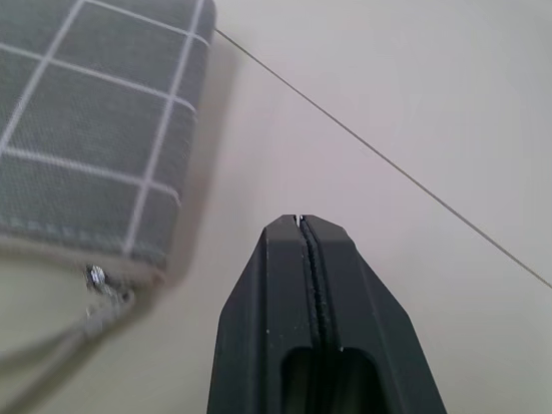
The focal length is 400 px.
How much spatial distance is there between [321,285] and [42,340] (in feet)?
0.255

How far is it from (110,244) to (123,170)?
0.025 meters

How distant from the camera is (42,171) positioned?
0.360 feet

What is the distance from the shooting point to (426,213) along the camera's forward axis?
0.561 ft

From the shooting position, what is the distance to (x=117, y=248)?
0.350ft

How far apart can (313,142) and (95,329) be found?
0.116m

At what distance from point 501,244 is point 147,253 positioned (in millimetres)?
147

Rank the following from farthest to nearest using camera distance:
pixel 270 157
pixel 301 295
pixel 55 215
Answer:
pixel 270 157 → pixel 55 215 → pixel 301 295

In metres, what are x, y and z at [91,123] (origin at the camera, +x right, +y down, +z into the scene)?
(-0.059, -0.027, 0.124)

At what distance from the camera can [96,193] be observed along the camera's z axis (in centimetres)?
11.2

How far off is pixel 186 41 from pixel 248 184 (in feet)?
0.236

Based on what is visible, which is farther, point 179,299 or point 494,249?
point 494,249

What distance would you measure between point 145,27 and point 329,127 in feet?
0.299

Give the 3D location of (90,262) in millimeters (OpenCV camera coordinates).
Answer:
(-51, 15, 106)

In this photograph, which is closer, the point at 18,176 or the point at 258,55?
the point at 18,176

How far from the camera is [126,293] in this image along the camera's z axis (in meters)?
0.110

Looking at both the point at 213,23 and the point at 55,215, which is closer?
the point at 55,215

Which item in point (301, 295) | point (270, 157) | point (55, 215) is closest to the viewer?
point (301, 295)

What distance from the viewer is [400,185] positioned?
0.580 feet

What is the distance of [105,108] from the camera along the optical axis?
12.9 cm

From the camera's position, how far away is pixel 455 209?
0.582ft

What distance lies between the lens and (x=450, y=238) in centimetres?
16.6

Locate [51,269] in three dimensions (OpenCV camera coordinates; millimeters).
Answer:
(-62, 17, 106)
